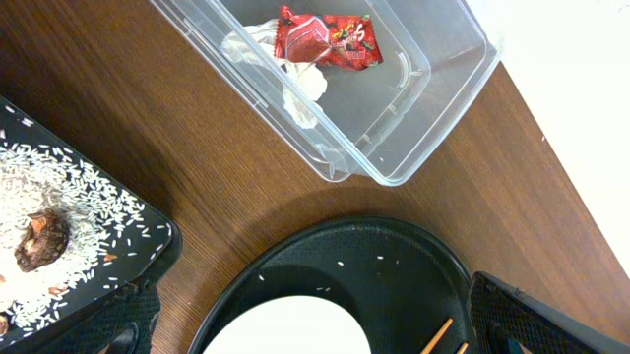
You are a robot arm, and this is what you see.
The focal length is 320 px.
1. wrist view, how much up or down to line the jaws with the white plate seen at [298, 324]?
Down 0.204m
2. In a straight line, how far is the red wrapper seen at [329, 39] from the fingertips?
0.269m
3. Camera-to-black tray seen at [103, 311] range?
0.072m
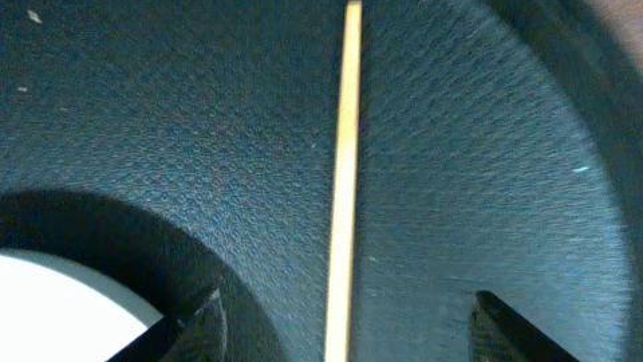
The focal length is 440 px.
4. In a straight line, how far is the wooden chopstick seen at [340, 254] from the fingertips?
0.064m
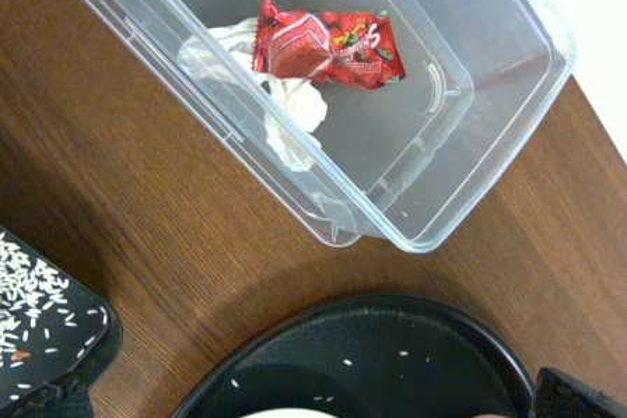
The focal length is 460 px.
5. In a straight line, how far is the round black tray seen at [386, 361] from the fingertips?
0.277m
